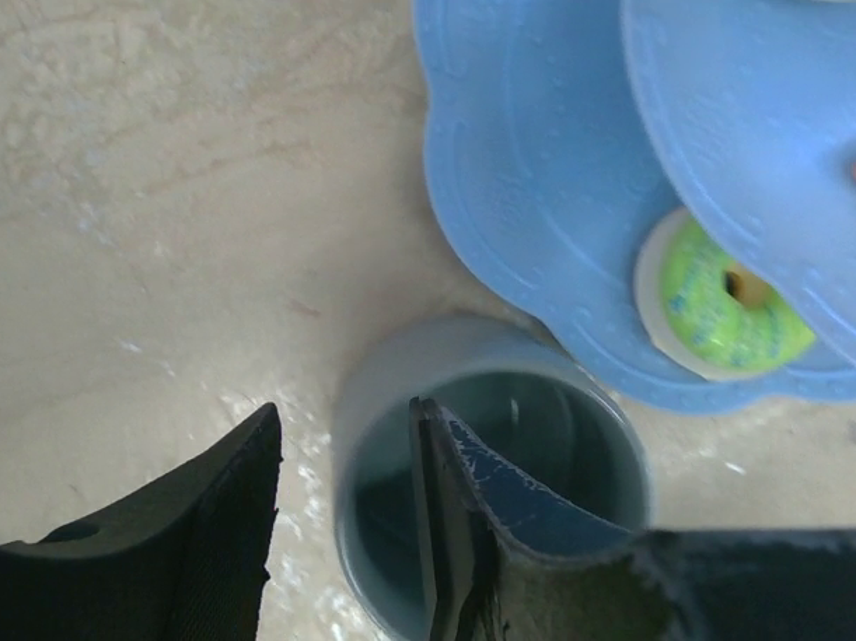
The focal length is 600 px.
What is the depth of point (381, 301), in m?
0.25
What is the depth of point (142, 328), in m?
0.24
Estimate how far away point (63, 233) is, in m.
0.24
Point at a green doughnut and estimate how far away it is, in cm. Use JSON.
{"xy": [746, 339], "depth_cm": 20.7}
